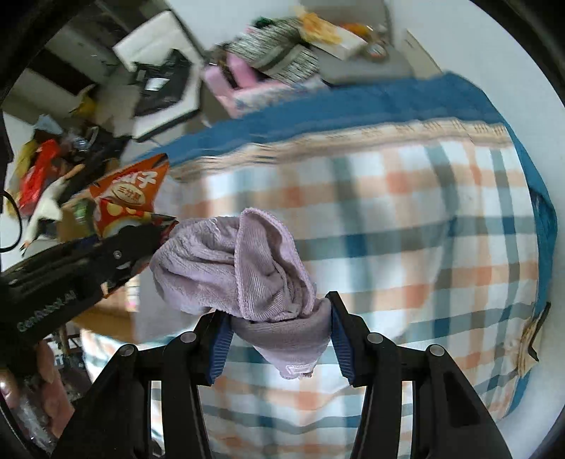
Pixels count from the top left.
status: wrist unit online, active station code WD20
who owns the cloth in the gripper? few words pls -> Can't tell from the photo
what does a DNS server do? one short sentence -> It translates domain names into IP addresses.
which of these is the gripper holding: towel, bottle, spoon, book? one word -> Towel
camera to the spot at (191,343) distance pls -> Approximately 70 mm
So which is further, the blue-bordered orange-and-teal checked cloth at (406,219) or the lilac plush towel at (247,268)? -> The blue-bordered orange-and-teal checked cloth
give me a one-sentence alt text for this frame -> A black gripper holds a bunched-up lilac towel above a checked cloth with a blue border.
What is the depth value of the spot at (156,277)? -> Approximately 95 mm
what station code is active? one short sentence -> The active station code is WD20.
